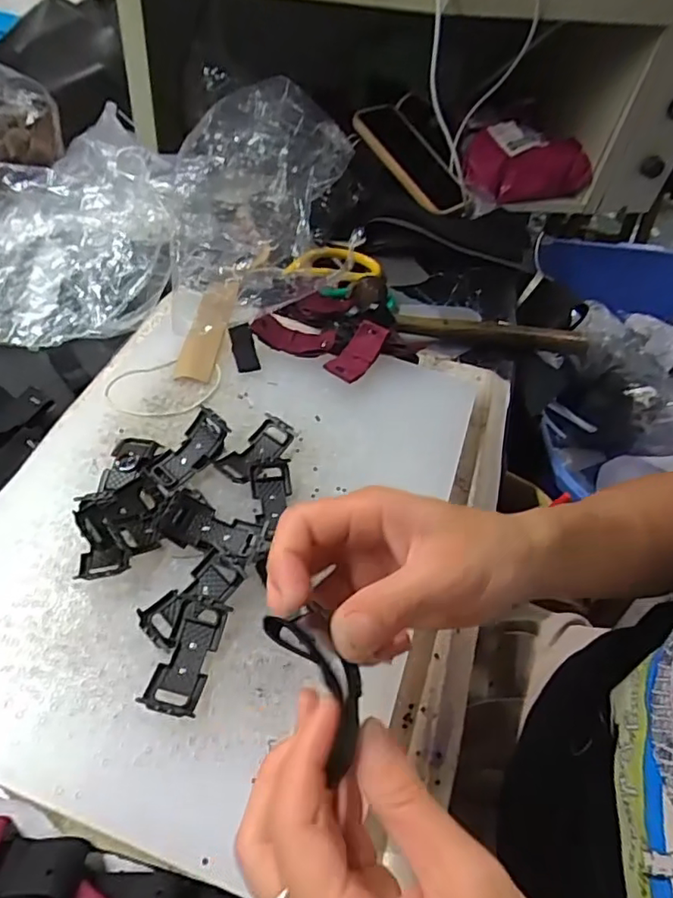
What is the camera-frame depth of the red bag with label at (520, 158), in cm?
74.1
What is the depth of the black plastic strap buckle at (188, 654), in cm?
29.1
